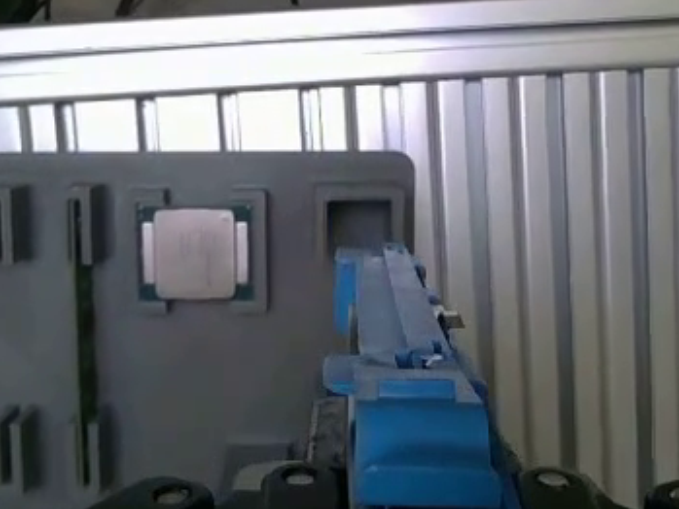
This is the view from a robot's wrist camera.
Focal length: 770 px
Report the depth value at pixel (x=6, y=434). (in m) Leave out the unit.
0.362
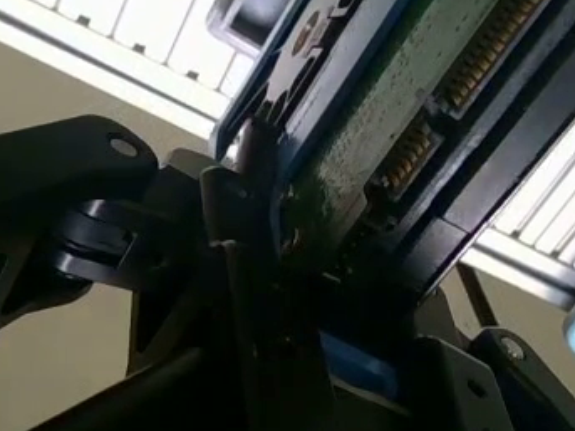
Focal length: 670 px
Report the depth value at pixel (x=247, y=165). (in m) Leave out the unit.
0.141
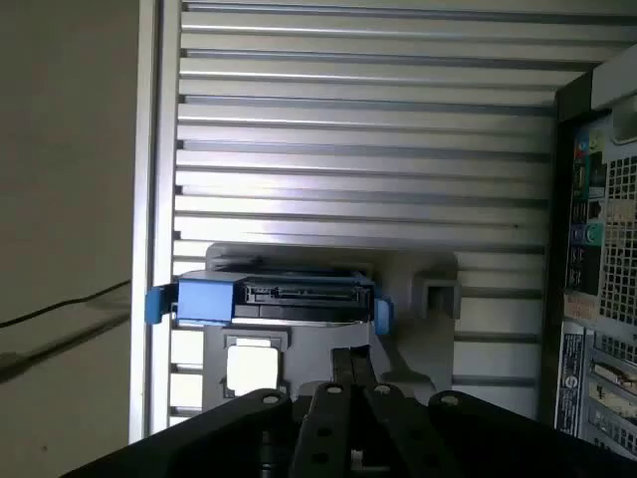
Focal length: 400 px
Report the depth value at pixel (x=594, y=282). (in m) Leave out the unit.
0.285
